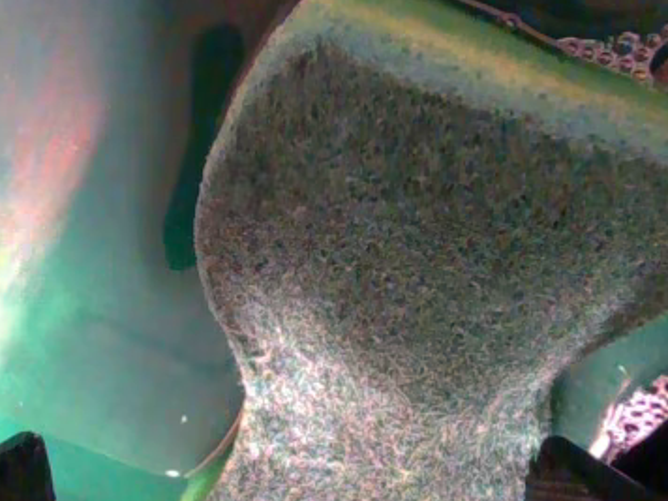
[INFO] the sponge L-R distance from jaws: 0.8 in to the right
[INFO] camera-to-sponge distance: 2.6 in
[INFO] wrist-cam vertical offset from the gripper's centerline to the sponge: 1.9 in up
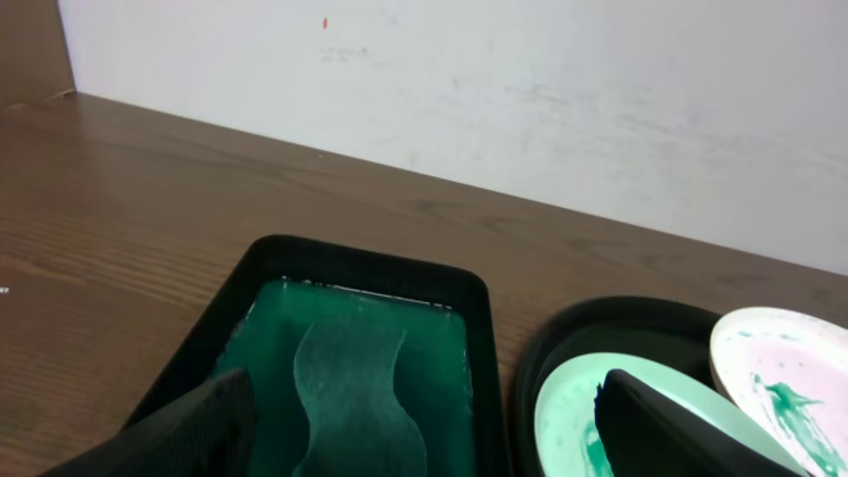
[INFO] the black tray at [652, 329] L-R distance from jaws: 8.4 in to the right
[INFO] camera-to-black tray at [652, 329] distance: 16.0 in
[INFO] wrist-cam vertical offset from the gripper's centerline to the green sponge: 4.9 in down
